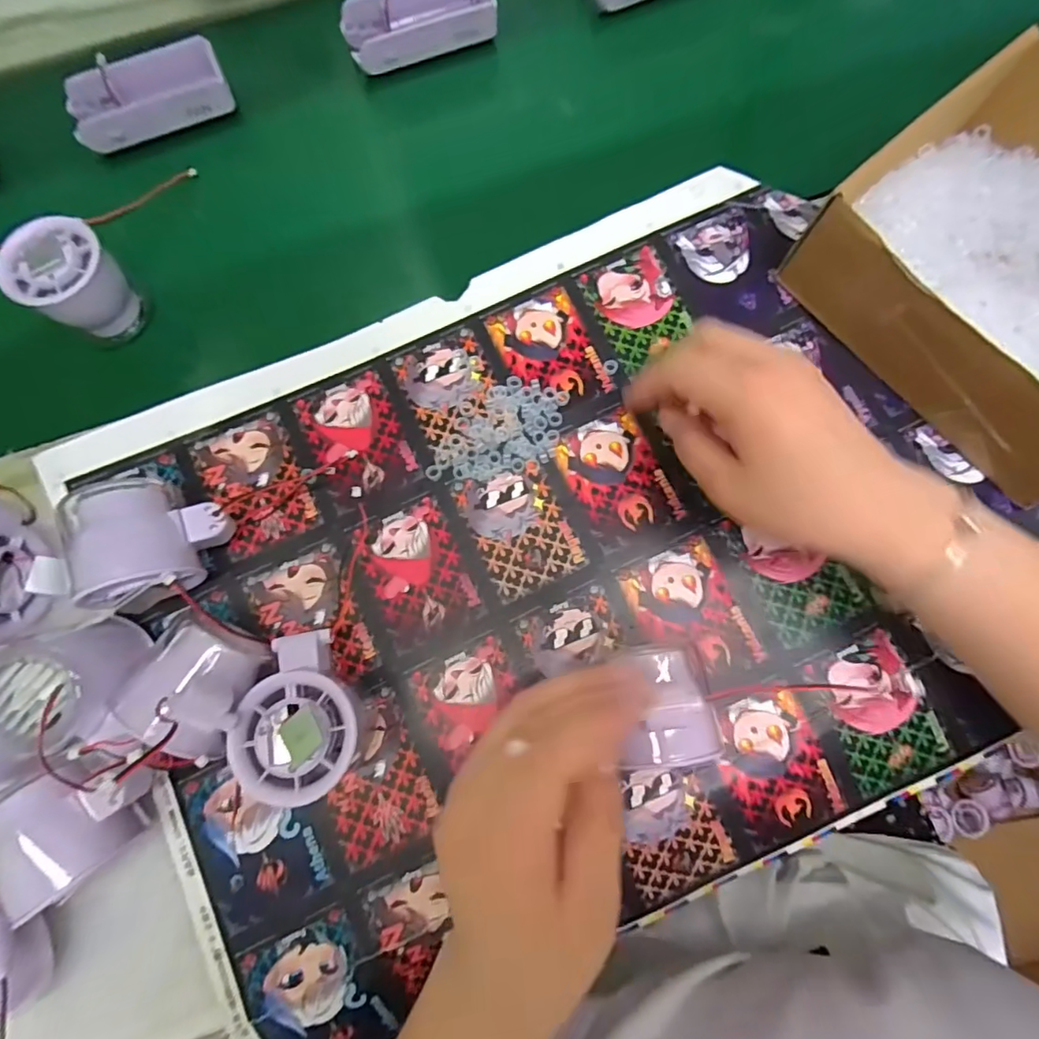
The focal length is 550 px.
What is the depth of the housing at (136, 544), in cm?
30.2
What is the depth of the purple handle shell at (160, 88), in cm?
39.5
